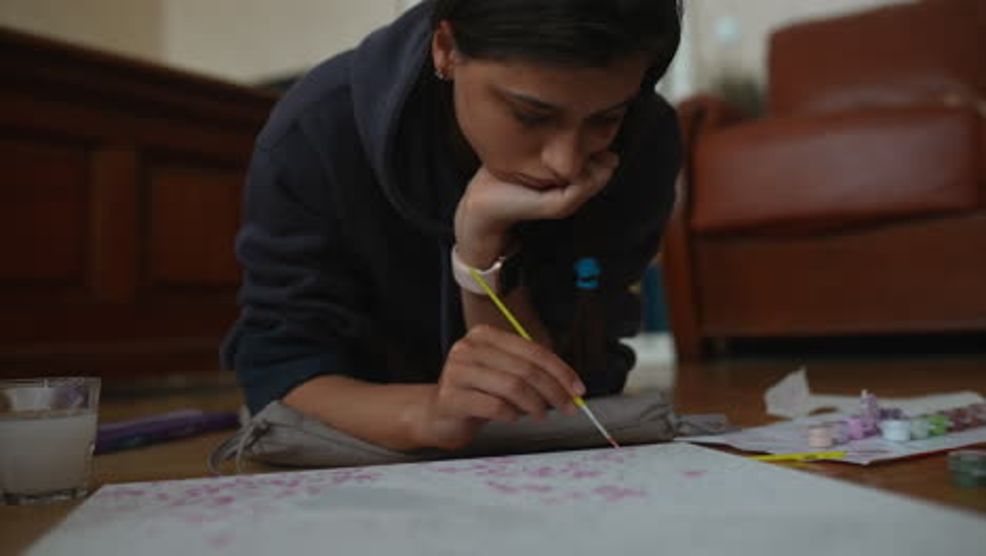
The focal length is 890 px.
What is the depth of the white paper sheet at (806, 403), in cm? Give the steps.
Edge pixels: (763, 401), (984, 396)
Real size ≈ 28.9 cm
Apparent size = sqrt((984 - 763)^2 + (401 - 396)^2) = 221 px
Distance = focal length * real size / apparent size = 890 * 28.9 / 221 = 116.4 cm
